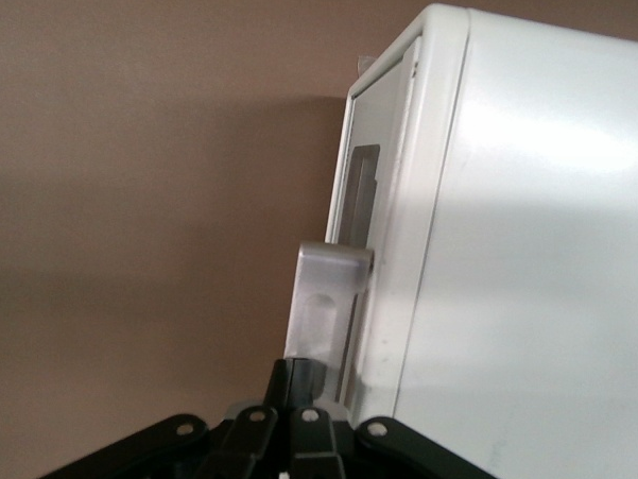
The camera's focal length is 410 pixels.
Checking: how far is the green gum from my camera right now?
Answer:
not in view
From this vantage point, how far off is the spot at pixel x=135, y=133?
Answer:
31.2 centimetres
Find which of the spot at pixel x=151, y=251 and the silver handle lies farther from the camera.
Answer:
the spot at pixel x=151, y=251
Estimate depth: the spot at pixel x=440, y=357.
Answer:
14.1 centimetres
